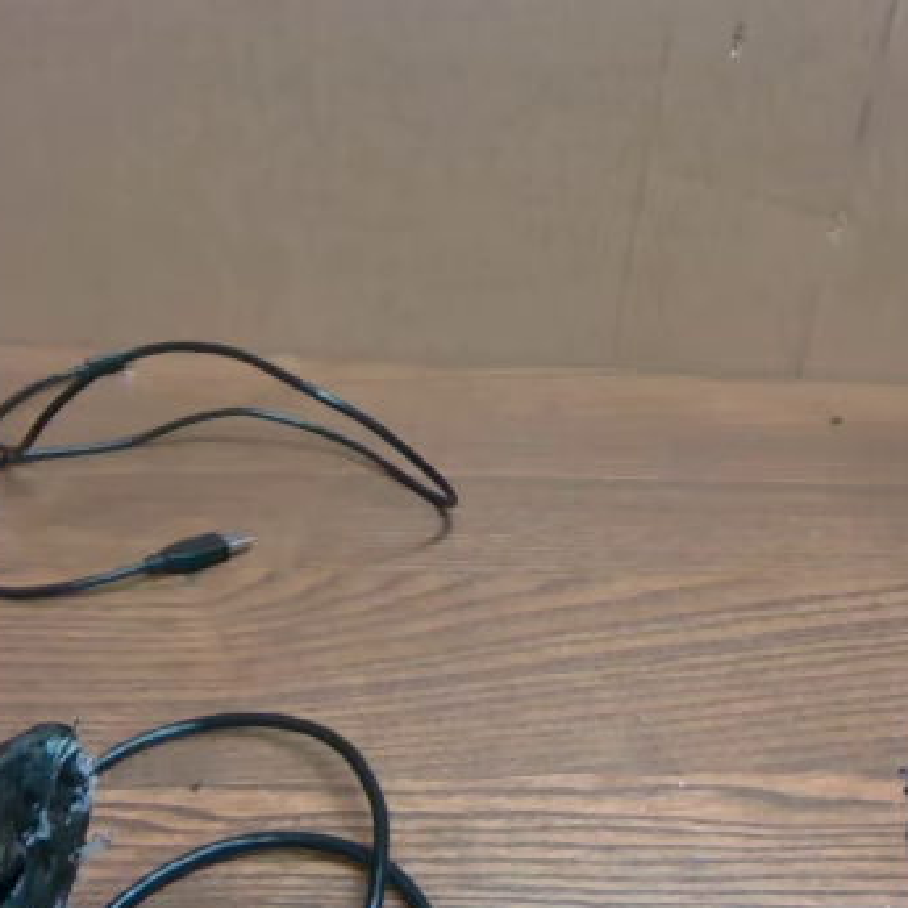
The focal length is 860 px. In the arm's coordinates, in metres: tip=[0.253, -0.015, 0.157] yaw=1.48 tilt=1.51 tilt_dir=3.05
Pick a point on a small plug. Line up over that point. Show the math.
Small plug: at (203, 551)
Going straight down, the gripper lands: below the picture
Gap right in the picture ≈ -0.128 m
Gap up in the picture ≈ 0.255 m
Picture right, in the arm's axes = (cos(yaw), sin(yaw)) = (cos(1.48), sin(1.48)) = (0.091, 0.996)
Picture up, in the arm's axes = (-sin(yaw), cos(yaw)) = (-0.996, 0.091)
Move = gap right × picture right + gap up × picture up = -0.128 × (0.091, 0.996) + 0.255 × (-0.996, 0.091) = (-0.266, -0.104) m
New position = tip + move = (0.253, -0.015) + (-0.266, -0.104) = (-0.013, -0.119) m
Distance to move = √((-0.266)² + (-0.104)²) = 0.286 m
Already lined up (within 0.02 m)? 0.286 ≥ 0.02, so no
